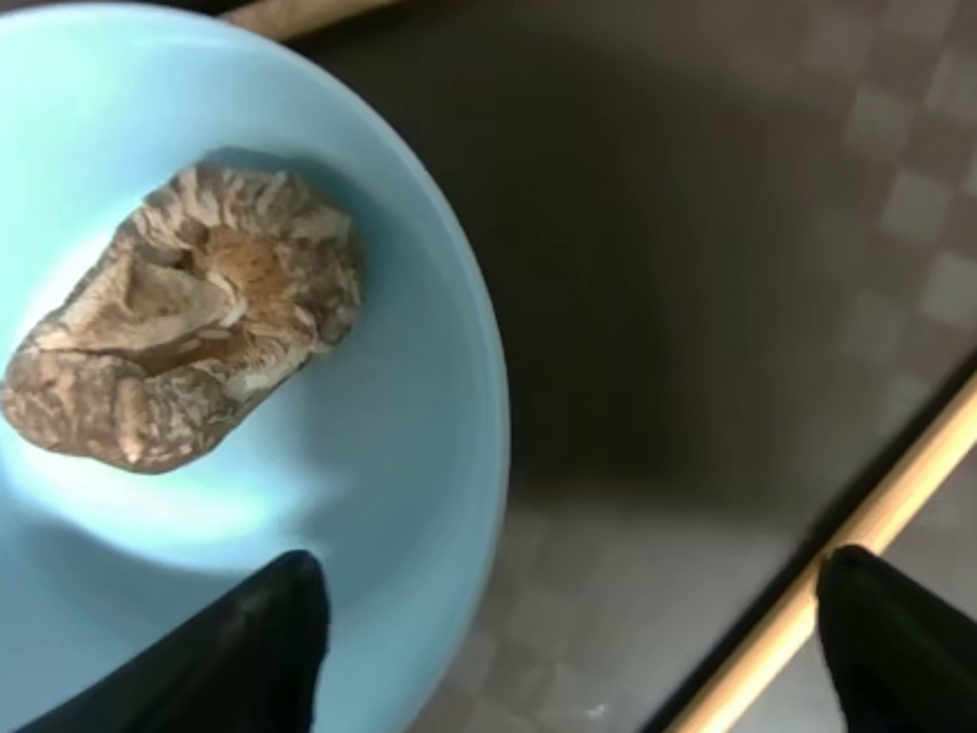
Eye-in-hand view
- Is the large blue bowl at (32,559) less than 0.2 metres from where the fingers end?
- Yes.
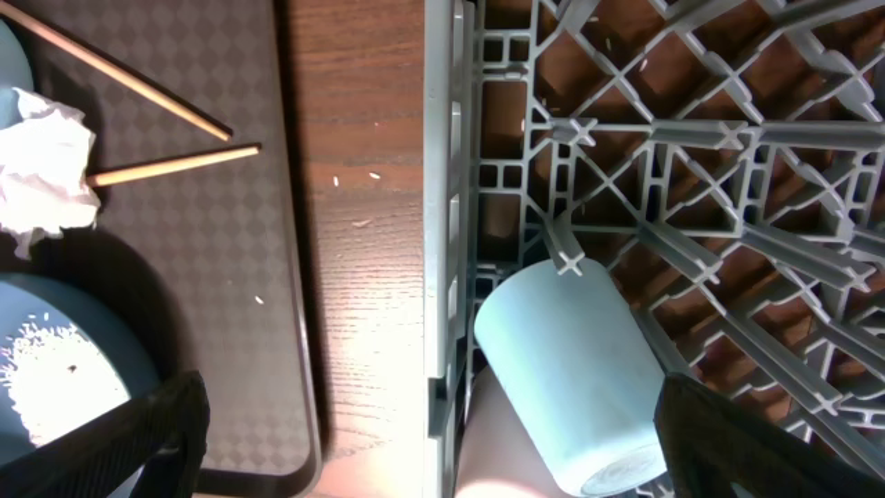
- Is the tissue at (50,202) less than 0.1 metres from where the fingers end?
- No.
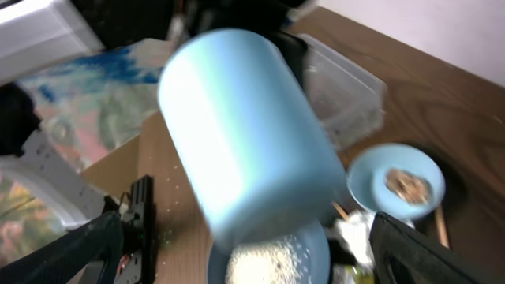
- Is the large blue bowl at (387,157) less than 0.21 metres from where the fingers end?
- No.
